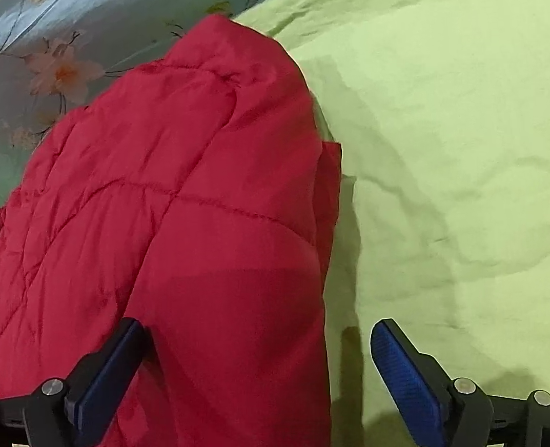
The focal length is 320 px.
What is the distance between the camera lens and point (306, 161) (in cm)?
13.4

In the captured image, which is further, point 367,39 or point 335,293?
point 367,39

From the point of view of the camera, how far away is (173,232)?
0.120 meters

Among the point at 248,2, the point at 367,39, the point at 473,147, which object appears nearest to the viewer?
the point at 473,147

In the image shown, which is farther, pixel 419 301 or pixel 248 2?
pixel 248 2

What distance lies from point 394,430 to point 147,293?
0.120m

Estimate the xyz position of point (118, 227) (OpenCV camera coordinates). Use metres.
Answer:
(-0.072, 0.002, 0.133)

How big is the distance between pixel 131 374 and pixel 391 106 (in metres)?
0.193

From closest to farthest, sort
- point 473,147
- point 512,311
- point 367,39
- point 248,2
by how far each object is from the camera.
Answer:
point 512,311, point 473,147, point 367,39, point 248,2

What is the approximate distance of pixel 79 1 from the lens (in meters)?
0.211

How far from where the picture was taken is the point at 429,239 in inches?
5.40

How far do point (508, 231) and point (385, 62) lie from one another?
0.458ft

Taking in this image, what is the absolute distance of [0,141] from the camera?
0.340m

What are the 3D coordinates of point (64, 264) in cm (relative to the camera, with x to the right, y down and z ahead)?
(-11.1, 2.1, 13.9)

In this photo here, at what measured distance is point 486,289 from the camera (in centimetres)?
11.3

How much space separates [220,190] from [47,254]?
4.72 inches

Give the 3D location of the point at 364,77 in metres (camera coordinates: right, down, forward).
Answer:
(0.062, -0.100, 0.195)

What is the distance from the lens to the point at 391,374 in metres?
0.092

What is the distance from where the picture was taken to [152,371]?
0.104m

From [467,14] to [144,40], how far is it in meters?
0.308

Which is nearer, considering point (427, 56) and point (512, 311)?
point (512, 311)

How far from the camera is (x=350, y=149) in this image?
18.1 cm

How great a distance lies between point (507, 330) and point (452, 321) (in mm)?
27
